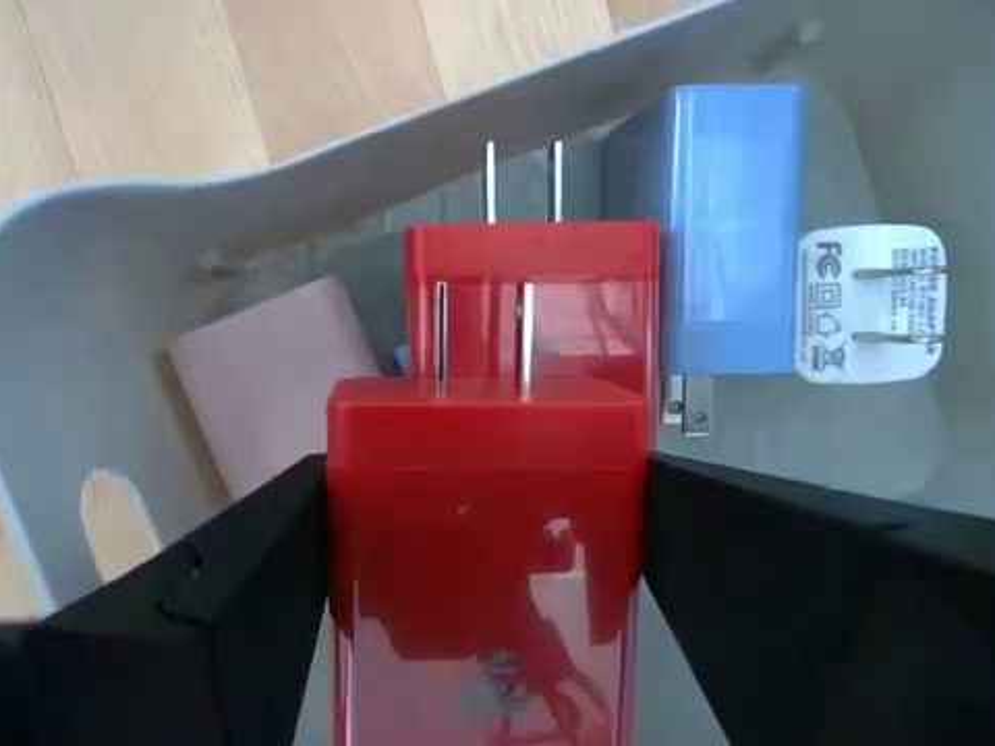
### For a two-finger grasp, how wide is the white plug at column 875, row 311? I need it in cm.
About 3 cm across.

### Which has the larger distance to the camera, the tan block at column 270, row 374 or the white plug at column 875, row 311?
The tan block, I'd say.

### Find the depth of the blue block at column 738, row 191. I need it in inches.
It's about 5 in away.

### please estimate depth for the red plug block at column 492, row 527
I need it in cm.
Approximately 9 cm.

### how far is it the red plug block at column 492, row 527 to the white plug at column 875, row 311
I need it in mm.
Roughly 91 mm in a straight line.

